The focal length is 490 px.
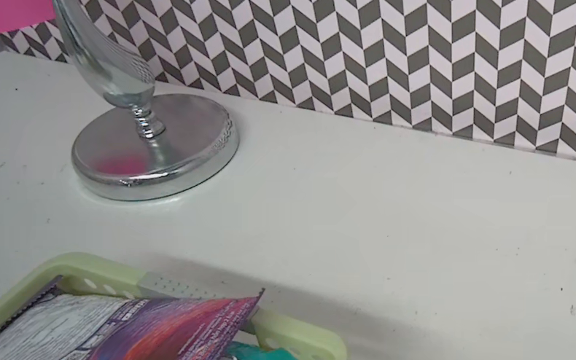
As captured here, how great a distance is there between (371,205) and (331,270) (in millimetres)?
89

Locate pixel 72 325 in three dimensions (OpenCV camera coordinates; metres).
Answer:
(-0.120, 0.084, 0.347)

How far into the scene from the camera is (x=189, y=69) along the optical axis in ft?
2.287

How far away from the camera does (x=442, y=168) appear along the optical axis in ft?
1.697

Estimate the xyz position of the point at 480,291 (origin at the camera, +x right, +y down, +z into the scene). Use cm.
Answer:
(16.0, 8.7, 38.4)

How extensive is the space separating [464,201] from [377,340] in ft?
0.580

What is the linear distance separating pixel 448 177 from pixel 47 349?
35.6 cm

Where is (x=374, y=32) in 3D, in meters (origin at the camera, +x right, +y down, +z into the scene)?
(0.095, -0.146, 0.539)

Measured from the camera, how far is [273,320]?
31.4 cm

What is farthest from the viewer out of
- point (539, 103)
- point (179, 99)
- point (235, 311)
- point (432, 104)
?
point (179, 99)

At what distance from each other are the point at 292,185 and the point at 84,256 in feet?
0.673

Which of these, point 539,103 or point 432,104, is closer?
point 539,103

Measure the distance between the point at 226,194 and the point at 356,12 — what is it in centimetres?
22.2

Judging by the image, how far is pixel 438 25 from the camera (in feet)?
1.631

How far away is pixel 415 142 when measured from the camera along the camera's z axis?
560 millimetres

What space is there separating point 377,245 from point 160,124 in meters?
0.269

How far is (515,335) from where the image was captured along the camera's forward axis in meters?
0.344

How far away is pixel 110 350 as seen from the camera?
1.045 feet

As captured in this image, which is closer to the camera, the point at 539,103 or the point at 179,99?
the point at 539,103

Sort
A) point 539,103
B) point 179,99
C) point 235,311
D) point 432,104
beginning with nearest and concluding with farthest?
1. point 235,311
2. point 539,103
3. point 432,104
4. point 179,99

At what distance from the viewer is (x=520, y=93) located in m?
0.489

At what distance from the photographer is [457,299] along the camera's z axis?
383mm

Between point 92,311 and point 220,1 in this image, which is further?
point 220,1
